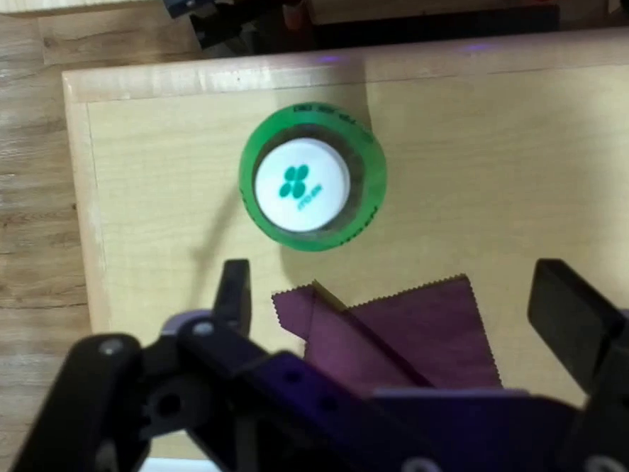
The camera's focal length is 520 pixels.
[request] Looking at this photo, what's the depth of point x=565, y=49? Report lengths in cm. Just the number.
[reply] 34.9
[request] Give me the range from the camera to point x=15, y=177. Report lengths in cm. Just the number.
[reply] 129.4
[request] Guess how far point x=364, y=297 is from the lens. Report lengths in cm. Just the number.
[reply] 38.8
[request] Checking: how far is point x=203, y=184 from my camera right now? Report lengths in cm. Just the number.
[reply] 38.6
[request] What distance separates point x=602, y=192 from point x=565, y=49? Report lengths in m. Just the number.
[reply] 0.100
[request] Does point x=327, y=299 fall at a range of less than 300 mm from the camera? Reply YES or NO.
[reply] NO
